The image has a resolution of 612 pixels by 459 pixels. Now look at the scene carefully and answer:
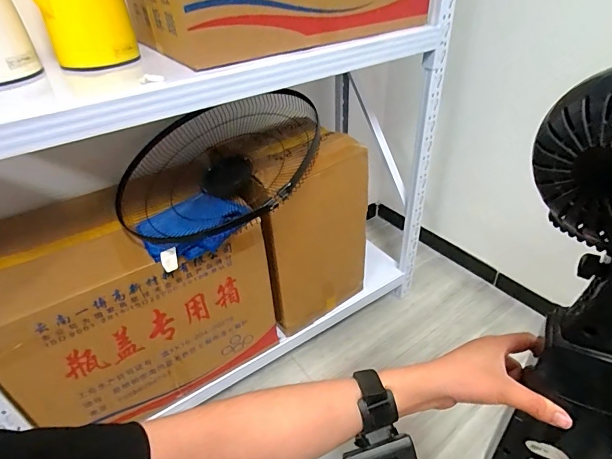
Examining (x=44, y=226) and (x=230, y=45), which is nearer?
(x=230, y=45)

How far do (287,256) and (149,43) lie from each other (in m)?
0.587

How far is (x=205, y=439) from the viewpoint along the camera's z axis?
32.3 centimetres

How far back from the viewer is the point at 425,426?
1094 millimetres

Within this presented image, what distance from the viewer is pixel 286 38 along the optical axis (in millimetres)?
731

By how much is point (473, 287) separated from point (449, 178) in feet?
1.424

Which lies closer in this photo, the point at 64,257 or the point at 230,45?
the point at 230,45

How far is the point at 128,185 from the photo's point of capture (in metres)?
0.998

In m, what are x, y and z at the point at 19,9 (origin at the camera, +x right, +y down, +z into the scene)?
(-0.537, -0.413, 0.730)

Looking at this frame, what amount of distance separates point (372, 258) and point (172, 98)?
92.5 cm

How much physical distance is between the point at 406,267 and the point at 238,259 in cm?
72.0

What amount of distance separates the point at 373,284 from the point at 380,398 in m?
0.978

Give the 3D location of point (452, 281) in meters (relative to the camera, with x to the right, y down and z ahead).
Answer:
(0.576, 0.203, 1.547)

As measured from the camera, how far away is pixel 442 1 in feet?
2.903

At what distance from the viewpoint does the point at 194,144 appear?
106.0 centimetres

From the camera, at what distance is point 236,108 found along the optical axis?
3.335 ft

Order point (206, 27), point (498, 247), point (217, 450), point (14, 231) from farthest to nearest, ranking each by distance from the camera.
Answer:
1. point (498, 247)
2. point (14, 231)
3. point (206, 27)
4. point (217, 450)

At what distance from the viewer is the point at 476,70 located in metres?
1.258

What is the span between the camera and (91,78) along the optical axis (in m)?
0.762

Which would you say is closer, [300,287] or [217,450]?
[217,450]

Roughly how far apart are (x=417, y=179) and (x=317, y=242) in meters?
0.387

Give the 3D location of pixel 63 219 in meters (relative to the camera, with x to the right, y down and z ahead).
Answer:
(-0.639, -0.025, 1.027)

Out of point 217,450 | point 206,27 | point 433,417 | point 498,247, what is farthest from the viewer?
point 498,247
